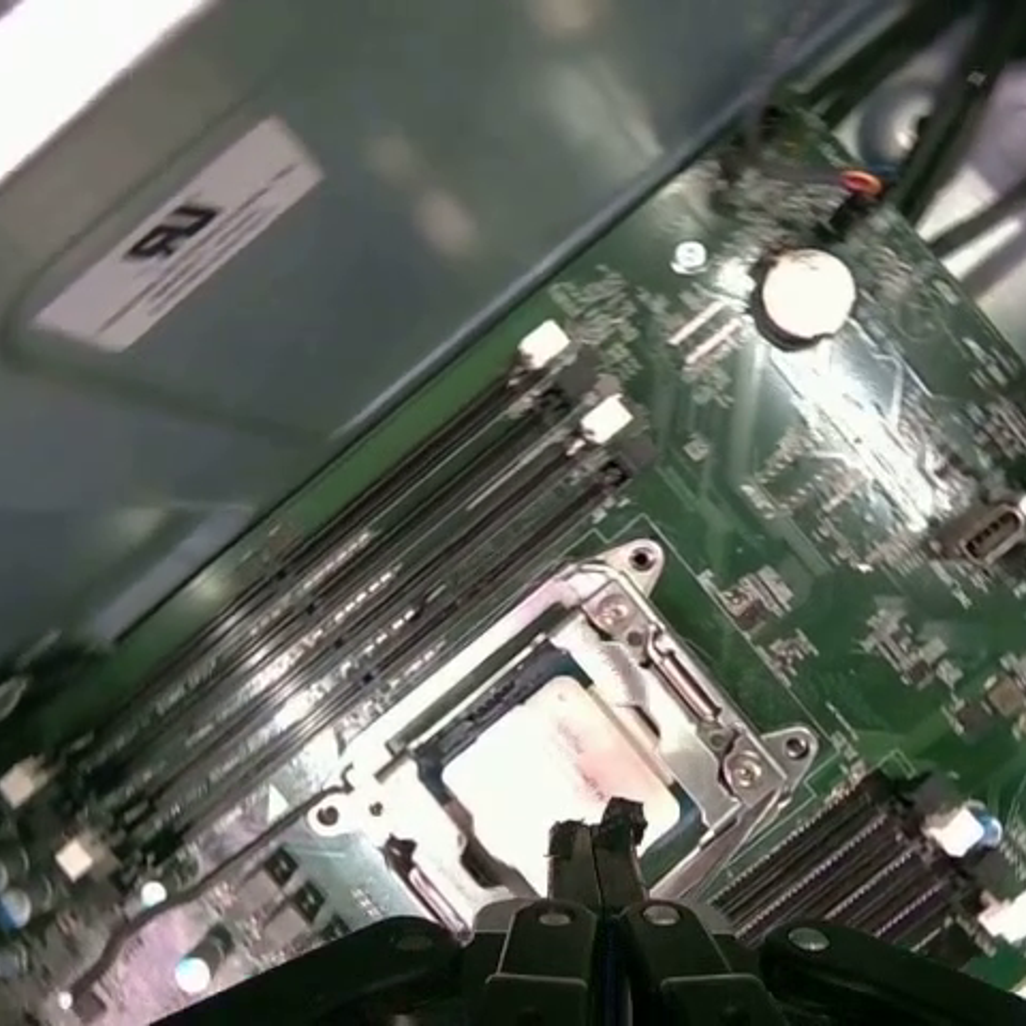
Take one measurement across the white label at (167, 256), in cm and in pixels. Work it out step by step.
Real size ≈ 3.0 cm
Edges: (75, 337), (298, 144)
Size in the image = √((298 - 75)² + (337 - 144)²) = 295 px
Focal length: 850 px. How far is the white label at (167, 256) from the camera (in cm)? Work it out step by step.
Distance = focal length · real size / size in the image = 850 · 3.0 / 295 = 8.6 cm
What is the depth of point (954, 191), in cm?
20.9
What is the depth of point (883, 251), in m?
0.194
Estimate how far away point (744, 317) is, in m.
0.195
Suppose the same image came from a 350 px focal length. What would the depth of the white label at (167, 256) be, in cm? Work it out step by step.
Distance = focal length · real size / size in the image = 350 · 3.0 / 295 = 3.6 cm
